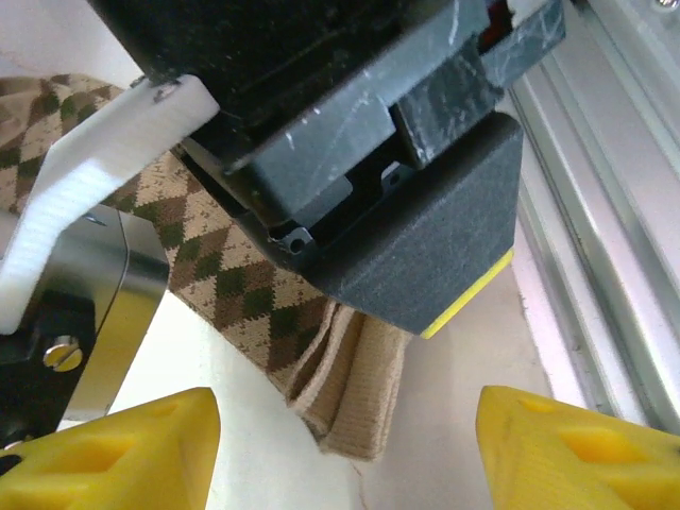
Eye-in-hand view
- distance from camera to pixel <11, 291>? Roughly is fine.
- 7 centimetres
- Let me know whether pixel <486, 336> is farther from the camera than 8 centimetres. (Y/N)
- Y
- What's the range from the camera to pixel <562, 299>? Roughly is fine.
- 15 centimetres
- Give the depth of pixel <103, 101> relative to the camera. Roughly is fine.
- 24 centimetres
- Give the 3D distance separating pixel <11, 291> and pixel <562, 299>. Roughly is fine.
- 16 centimetres
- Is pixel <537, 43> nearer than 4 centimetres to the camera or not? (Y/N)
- N
